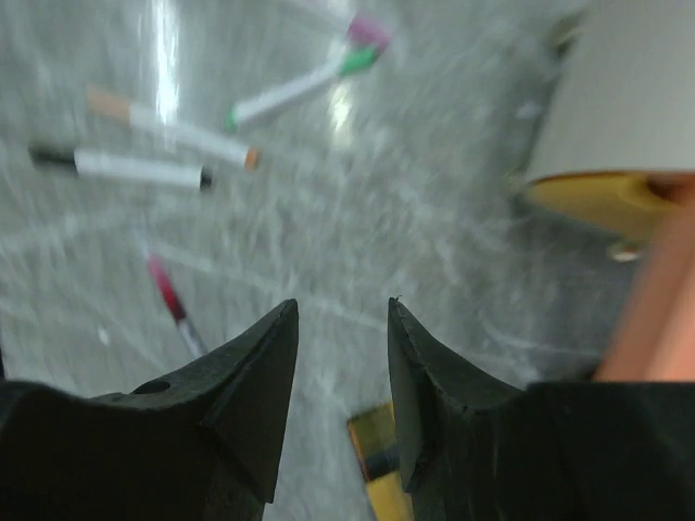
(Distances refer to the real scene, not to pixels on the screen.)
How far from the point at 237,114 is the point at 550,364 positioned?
0.344 m

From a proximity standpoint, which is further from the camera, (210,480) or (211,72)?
(211,72)

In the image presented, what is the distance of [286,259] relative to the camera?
342mm

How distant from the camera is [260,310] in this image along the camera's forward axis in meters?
0.344

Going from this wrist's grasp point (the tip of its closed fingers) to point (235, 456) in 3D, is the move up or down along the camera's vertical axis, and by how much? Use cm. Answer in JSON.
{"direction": "down", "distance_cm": 1.7}

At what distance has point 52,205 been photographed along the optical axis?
0.311m

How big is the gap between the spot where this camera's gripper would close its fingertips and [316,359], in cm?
22.0

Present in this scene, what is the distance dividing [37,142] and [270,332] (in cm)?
30.2

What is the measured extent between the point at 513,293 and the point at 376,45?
0.236 meters

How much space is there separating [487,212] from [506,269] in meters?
0.054

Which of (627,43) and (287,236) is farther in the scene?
(287,236)

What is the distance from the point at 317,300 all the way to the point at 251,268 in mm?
59

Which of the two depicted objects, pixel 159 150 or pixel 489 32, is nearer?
pixel 159 150

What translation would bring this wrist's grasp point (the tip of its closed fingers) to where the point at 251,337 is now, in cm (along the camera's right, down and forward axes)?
(-2.1, 0.1, -4.1)

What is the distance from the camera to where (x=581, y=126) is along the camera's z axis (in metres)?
0.223

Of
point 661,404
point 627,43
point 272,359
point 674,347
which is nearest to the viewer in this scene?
point 661,404

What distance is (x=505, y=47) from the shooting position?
1.133 feet

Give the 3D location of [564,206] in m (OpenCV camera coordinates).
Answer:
(0.130, -0.032, 0.266)

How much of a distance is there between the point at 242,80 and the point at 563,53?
10.36 inches

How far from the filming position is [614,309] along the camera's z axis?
0.393 metres

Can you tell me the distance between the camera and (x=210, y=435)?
0.064 metres

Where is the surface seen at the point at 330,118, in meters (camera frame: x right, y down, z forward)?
(-0.020, -0.109, 0.332)

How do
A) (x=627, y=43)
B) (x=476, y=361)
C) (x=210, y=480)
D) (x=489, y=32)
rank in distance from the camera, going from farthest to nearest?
(x=476, y=361), (x=489, y=32), (x=627, y=43), (x=210, y=480)

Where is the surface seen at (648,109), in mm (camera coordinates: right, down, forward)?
(129, -66, 186)

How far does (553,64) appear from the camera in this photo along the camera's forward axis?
353mm

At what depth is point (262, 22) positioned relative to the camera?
0.316 metres

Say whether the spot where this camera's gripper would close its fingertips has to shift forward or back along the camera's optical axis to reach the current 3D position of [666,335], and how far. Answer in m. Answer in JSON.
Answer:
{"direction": "forward", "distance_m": 0.024}
